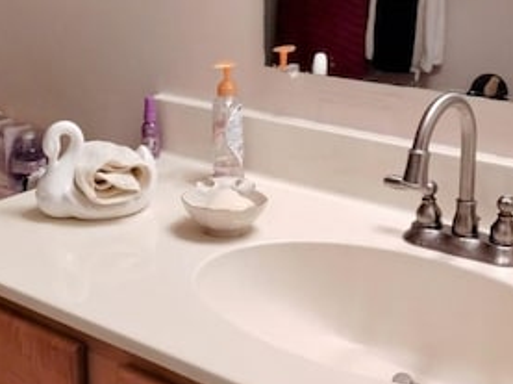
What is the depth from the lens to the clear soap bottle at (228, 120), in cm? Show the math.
Edges: (228, 62), (228, 178)
Physical size across the view ≈ 18.8 cm
Size in pixels = 178 - 62 = 116 px
Focal length ≈ 920 px
Distance = focal length · physical size / size in pixels = 920 · 18.8 / 116 = 149.1 cm
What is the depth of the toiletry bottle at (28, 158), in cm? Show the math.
Edges: (26, 128), (29, 189)
Physical size across the view ≈ 12.6 cm
Size in pixels = √((29 - 26)² + (189 - 128)²) = 61 px
Distance = focal length · physical size / size in pixels = 920 · 12.6 / 61 = 190.0 cm
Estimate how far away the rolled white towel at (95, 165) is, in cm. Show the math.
Edges: (38, 176), (157, 176)
Physical size across the view ≈ 17.4 cm
Size in pixels = 157 - 38 = 119 px
Distance = focal length · physical size / size in pixels = 920 · 17.4 / 119 = 134.5 cm
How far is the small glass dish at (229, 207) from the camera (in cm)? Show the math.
Edges: (181, 201), (267, 201)
Physical size across the view ≈ 11.9 cm
Size in pixels = 267 - 181 = 86 px
Distance = focal length · physical size / size in pixels = 920 · 11.9 / 86 = 127.3 cm
